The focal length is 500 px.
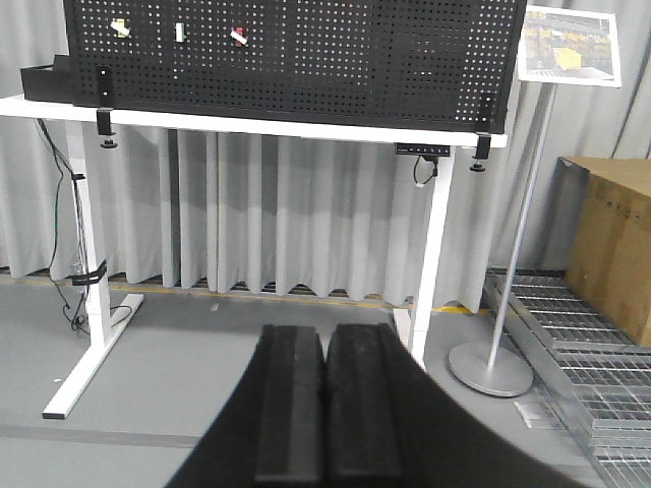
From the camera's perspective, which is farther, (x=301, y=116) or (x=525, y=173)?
(x=525, y=173)

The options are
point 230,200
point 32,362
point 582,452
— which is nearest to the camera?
point 582,452

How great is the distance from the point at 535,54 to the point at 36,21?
1.63m

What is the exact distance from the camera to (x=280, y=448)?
74 mm

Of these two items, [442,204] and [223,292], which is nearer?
[442,204]

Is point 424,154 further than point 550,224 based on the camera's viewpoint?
No

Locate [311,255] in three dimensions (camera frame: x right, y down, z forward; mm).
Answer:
(-50, 116, 2052)

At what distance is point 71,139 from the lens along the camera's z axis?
1.40 meters

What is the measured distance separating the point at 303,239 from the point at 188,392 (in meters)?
0.77

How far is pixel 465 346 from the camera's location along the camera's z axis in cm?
180.1

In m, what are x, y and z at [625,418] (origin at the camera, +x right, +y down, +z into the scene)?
(0.827, 0.525, 1.388)

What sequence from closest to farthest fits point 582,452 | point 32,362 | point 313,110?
point 313,110 < point 582,452 < point 32,362

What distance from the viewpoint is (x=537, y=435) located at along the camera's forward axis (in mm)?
1445

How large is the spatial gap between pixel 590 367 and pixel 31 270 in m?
2.11

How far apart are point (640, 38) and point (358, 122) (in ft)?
4.32

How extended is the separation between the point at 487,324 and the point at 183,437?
1.25m

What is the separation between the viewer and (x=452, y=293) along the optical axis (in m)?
2.12

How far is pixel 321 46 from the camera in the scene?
1.11 metres

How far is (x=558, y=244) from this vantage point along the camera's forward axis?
2203 millimetres

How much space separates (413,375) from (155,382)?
1.61 metres

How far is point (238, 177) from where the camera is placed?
1921mm

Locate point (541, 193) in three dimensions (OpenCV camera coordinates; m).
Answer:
(0.904, -0.141, 2.099)

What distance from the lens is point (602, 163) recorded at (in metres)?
1.92
